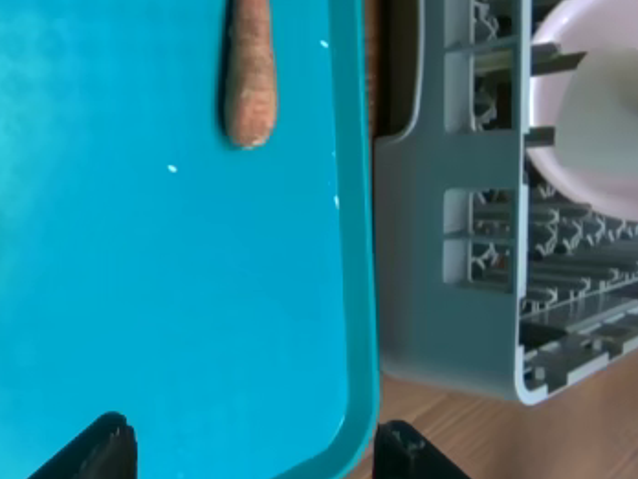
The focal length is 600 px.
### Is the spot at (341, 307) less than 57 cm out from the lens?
Yes

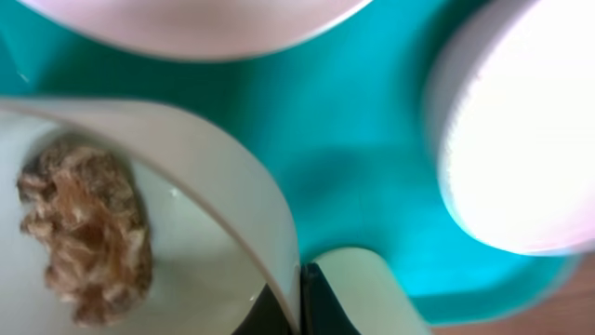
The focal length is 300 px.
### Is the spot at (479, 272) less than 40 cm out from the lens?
Yes

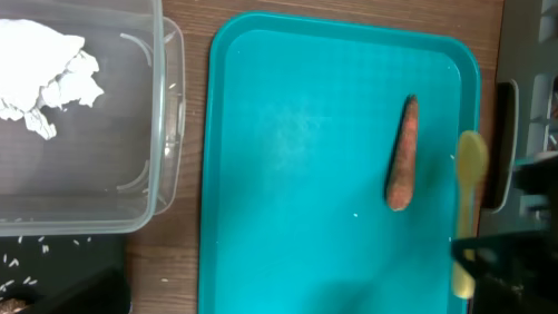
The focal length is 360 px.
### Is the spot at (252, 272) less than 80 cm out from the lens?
Yes

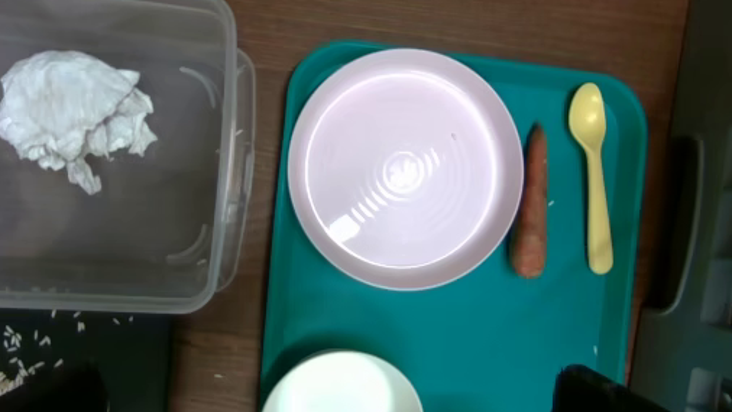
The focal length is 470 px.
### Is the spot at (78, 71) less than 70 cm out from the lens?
Yes

